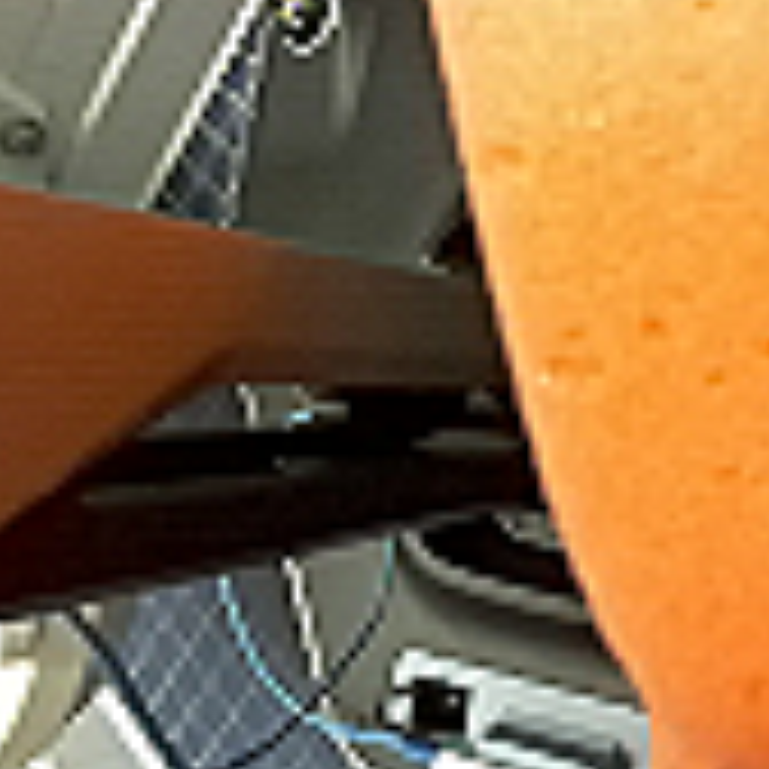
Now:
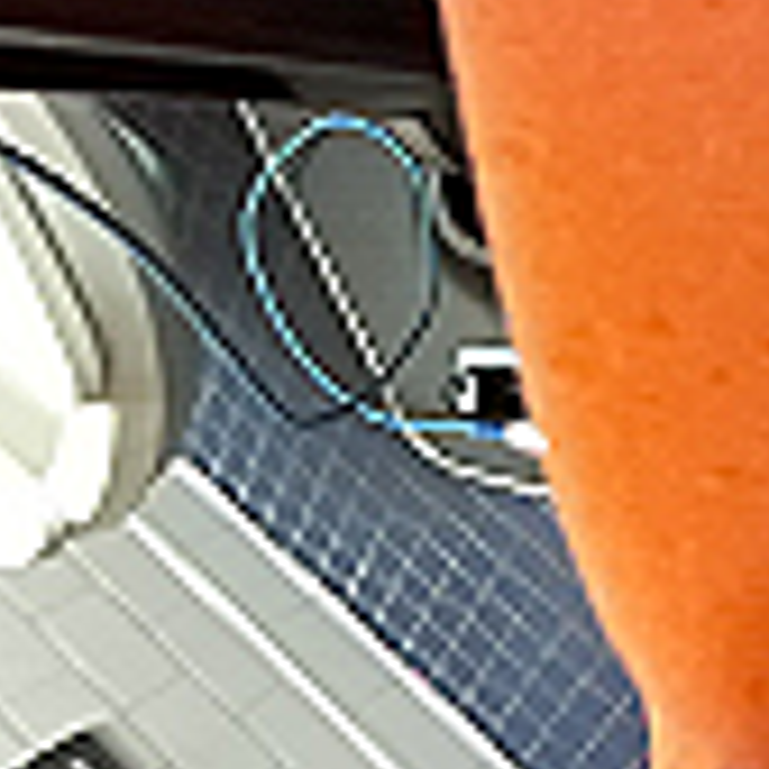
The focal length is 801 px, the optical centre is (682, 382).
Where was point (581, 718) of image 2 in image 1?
out of view
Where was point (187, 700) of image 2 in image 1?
out of view
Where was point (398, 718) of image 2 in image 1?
out of view
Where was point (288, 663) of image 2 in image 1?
out of view
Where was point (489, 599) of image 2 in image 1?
out of view
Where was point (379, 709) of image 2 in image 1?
out of view
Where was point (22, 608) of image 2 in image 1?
out of view
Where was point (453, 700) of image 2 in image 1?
out of view
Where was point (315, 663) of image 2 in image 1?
out of view
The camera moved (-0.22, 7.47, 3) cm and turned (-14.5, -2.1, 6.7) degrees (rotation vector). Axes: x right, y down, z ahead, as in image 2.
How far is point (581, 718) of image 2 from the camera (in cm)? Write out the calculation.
Same point in image 1: out of view, so can't triangulate
Depth: about 98.2 cm
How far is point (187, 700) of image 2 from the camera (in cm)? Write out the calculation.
Same point in image 1: out of view, so can't triangulate
Depth: about 95.1 cm
